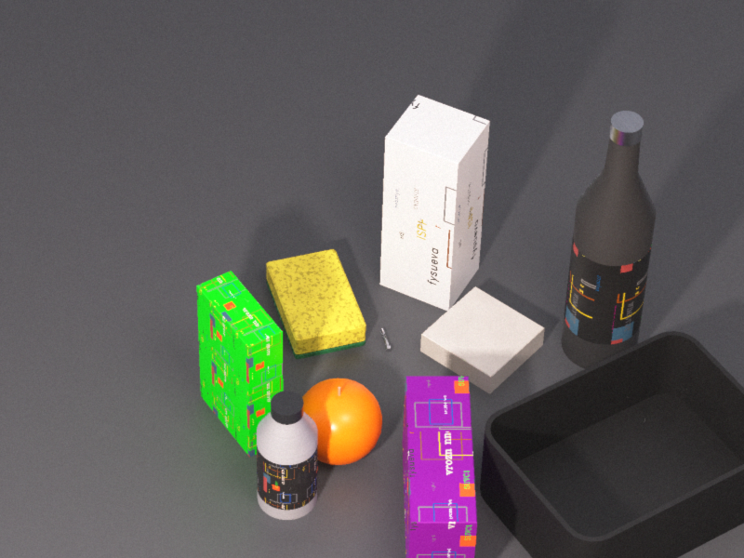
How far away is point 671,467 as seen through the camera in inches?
97.44

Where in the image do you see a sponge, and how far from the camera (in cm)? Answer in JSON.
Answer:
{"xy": [315, 304], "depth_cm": 257.6}

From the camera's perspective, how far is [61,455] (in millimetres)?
2472

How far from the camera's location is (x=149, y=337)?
2.582 metres

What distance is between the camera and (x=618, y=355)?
2460 mm

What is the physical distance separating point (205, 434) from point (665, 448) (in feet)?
1.454

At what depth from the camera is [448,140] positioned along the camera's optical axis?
8.164ft

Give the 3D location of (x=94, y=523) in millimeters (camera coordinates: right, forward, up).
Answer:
(-259, 2416, -228)

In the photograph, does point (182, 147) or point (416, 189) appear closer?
point (416, 189)

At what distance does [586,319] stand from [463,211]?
0.160m

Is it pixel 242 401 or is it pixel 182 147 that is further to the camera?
pixel 182 147

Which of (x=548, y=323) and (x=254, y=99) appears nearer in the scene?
(x=548, y=323)

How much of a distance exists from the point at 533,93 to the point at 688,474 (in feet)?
1.834

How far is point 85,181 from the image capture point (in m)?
2.735

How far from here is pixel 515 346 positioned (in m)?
2.548

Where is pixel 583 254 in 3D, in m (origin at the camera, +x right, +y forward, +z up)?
(0.202, 2.463, 0.023)

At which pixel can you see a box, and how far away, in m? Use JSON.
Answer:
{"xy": [438, 469], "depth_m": 2.341}

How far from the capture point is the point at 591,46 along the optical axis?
9.535ft

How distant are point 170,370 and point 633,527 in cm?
50.9
